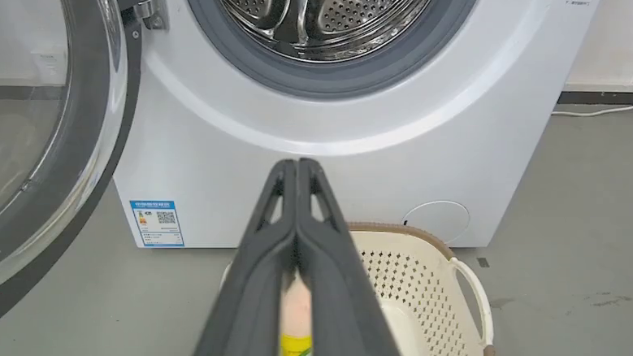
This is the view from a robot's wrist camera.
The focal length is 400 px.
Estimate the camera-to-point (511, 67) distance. 18.7 inches
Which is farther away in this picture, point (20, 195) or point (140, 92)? point (140, 92)
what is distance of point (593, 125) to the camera 42.5 inches
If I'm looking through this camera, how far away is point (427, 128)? 21.0 inches
